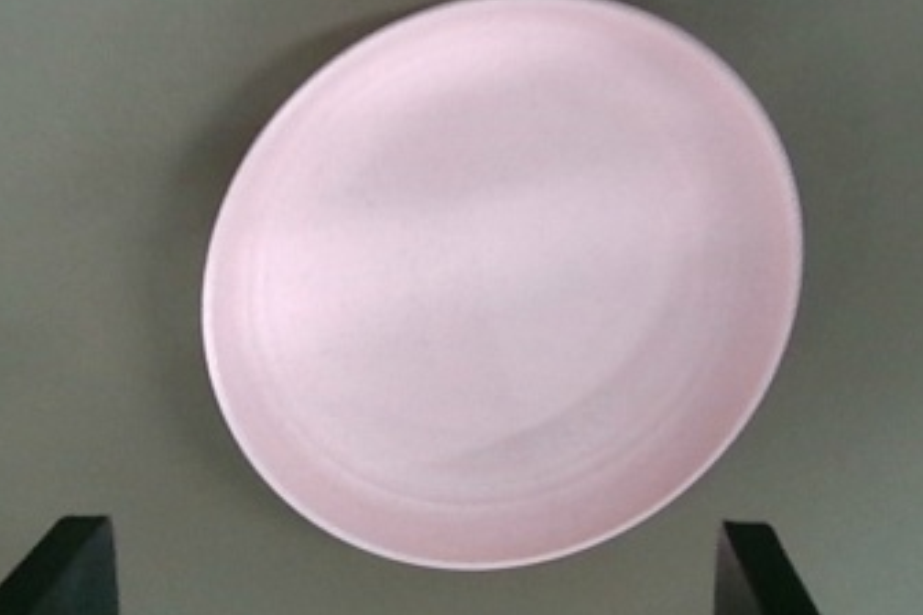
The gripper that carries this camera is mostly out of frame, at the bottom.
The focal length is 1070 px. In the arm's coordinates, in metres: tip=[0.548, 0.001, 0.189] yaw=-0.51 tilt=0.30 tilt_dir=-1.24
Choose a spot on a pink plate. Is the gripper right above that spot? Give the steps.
Pink plate: at (506, 270)
Going straight down, the gripper lands at: (314, 222)
Error right in the picture: about 0.064 m
Error up in the picture: about -0.025 m
Picture right, in the arm's axes = (cos(yaw), sin(yaw)) = (cos(-0.51), sin(-0.51)) = (0.873, -0.488)
Picture up, in the arm's axes = (-sin(yaw), cos(yaw)) = (0.488, 0.873)
Move = error right * picture right + error up * picture up = 0.064 * (0.873, -0.488) + (-0.025) * (0.488, 0.873) = (0.044, -0.053) m
New position = tip + move = (0.548, 0.001) + (0.044, -0.053) = (0.592, -0.052) m
Distance to move = sqrt(0.044^2 + (-0.053)^2) = 0.069 m
Lined up (within 0.02 m)? 0.069 >= 0.02, so no
